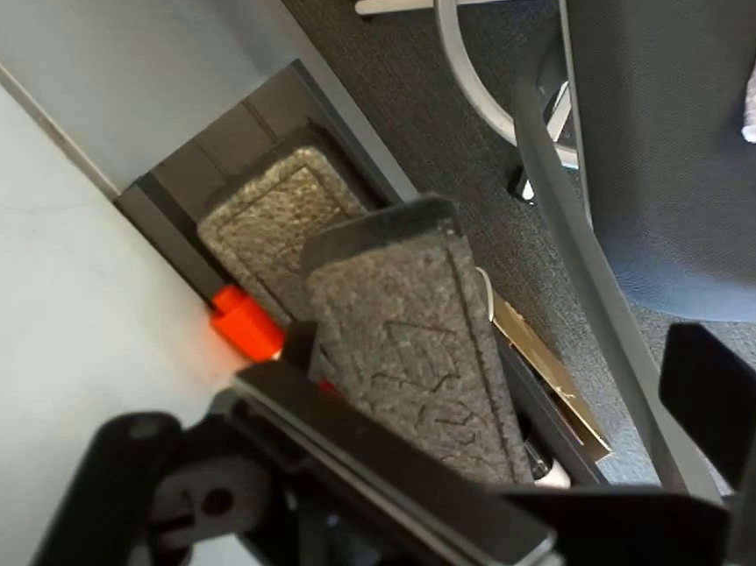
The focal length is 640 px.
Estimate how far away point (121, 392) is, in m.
0.166
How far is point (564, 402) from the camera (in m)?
1.029
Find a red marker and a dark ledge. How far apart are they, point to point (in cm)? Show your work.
Red marker: at (246, 322), depth ≈ 22.2 cm
Dark ledge: at (228, 146), depth ≈ 22.0 cm
Offset across the image ≈ 6.1 cm
Depth offset = 22.2 − 22.0 = 0.2 cm
Total distance = √(offset across the image² + depth offset²) = √(6.1² + 0.2²) = 6.1 cm
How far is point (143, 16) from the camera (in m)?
0.369
